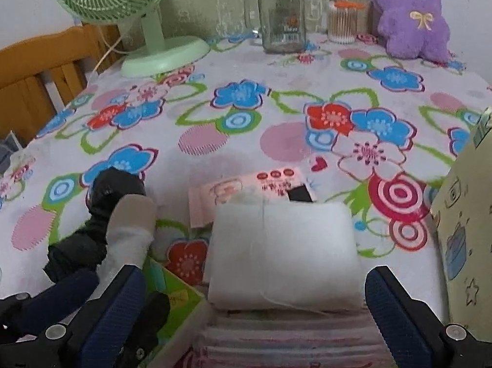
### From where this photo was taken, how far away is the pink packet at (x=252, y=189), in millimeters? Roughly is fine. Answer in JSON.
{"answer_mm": 225}

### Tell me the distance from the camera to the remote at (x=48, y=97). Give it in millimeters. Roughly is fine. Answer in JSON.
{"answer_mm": null}

